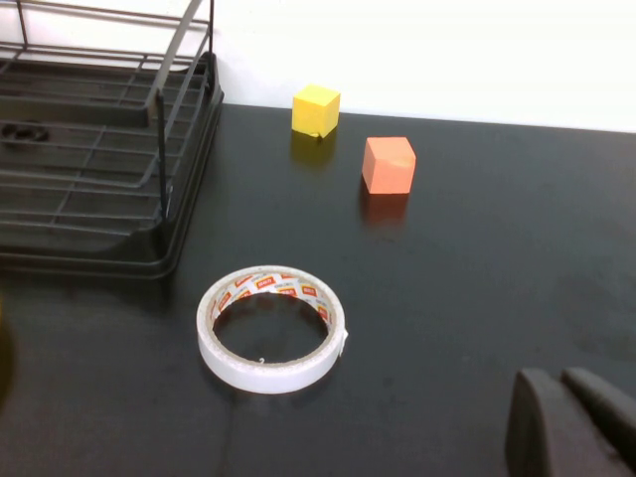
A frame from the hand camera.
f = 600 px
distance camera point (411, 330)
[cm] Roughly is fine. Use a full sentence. Looking through the camera, point (411, 330) is about 41 cm away.
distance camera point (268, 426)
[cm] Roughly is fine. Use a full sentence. Looking through the camera, point (268, 426) is about 34 cm away.
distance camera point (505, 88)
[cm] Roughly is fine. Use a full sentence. Looking through the camera, point (505, 88) is about 65 cm away.
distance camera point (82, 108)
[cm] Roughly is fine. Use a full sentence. Looking through the camera, point (82, 108) is about 34 cm away.
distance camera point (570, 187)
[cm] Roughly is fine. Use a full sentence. Looking through the camera, point (570, 187) is about 57 cm away.
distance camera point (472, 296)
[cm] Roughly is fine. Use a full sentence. Looking through the camera, point (472, 296) is about 44 cm away.
